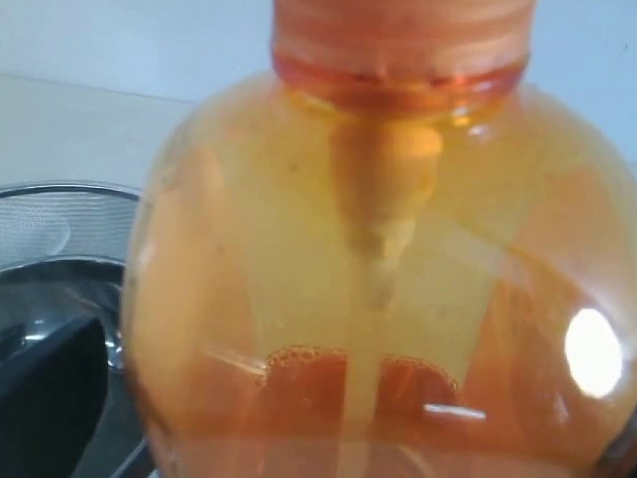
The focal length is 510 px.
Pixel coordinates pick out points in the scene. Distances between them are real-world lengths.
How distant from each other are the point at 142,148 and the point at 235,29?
14.0 cm

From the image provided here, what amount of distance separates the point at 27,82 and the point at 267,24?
1.009 ft

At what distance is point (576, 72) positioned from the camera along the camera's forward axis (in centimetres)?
40.2

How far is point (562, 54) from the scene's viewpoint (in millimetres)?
396

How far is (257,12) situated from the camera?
1.462 feet

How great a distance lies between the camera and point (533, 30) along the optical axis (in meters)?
0.39

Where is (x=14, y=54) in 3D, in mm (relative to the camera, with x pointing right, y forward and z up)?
(-338, 562, 205)

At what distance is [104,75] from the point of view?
1.780ft

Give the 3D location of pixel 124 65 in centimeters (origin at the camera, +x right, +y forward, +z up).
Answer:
(-20.2, 52.6, 18.1)

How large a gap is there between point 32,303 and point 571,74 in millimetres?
407

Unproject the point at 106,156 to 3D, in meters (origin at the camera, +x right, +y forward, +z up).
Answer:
(-0.189, 0.453, 0.073)

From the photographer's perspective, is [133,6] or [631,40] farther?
[133,6]

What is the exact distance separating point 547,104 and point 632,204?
0.11 m

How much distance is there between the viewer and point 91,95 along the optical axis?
545mm

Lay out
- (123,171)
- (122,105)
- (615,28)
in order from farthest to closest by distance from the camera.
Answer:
(122,105), (123,171), (615,28)

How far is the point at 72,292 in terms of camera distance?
0.795 ft

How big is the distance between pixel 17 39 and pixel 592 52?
1.855ft

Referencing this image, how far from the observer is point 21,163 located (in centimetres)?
44.5

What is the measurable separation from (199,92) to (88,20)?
0.13m

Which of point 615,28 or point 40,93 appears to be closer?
point 615,28

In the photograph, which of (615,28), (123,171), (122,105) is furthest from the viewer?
(122,105)

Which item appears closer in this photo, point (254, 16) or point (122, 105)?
point (254, 16)

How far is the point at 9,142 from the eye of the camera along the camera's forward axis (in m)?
0.47
